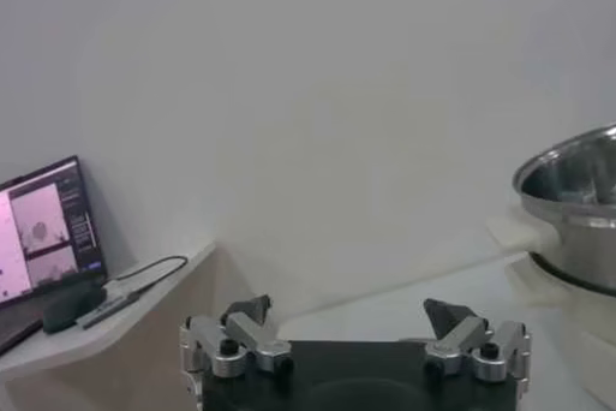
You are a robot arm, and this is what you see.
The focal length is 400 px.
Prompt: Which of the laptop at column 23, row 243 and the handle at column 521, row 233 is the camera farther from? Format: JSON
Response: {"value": "laptop"}

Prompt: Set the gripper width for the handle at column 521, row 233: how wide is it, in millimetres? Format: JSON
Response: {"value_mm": 43}

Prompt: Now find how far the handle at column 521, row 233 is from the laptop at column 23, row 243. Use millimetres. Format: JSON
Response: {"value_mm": 896}

